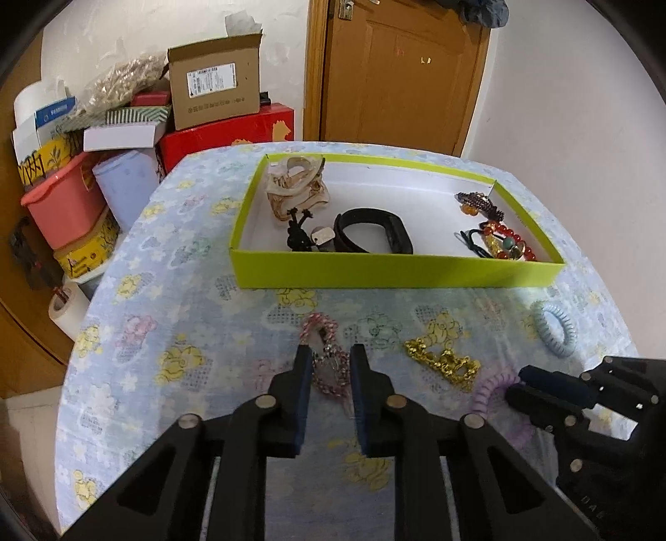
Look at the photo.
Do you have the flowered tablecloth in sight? yes
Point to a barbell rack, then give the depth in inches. not in this picture
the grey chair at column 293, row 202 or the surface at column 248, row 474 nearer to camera no grey chair in view
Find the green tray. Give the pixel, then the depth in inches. column 396, row 277, 6 inches
